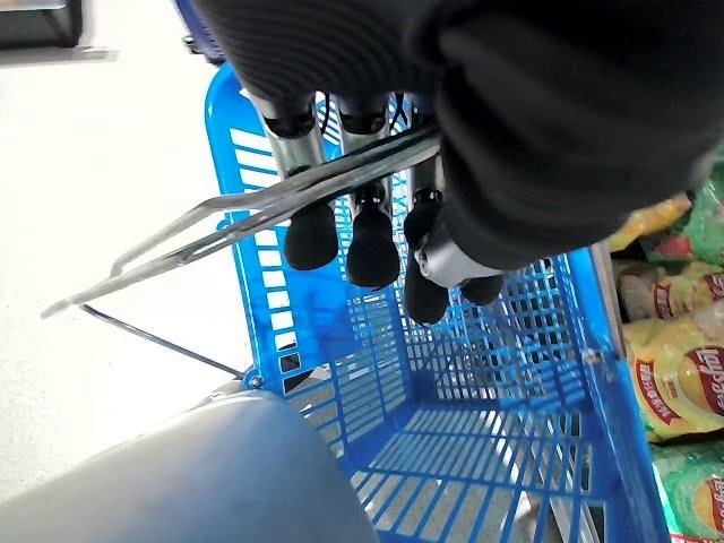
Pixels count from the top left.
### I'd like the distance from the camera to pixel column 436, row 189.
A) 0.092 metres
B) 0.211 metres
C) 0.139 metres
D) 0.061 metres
C

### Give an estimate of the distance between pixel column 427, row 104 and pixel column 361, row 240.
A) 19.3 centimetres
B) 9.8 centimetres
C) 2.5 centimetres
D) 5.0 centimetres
D

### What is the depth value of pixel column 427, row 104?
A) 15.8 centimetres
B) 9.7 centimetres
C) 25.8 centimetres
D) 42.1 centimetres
B

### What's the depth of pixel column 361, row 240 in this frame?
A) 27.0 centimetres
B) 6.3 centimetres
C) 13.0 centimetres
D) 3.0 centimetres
C

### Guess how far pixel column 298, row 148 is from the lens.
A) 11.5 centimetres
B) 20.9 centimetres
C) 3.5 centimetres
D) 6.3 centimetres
A

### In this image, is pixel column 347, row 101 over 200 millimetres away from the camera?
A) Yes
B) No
B

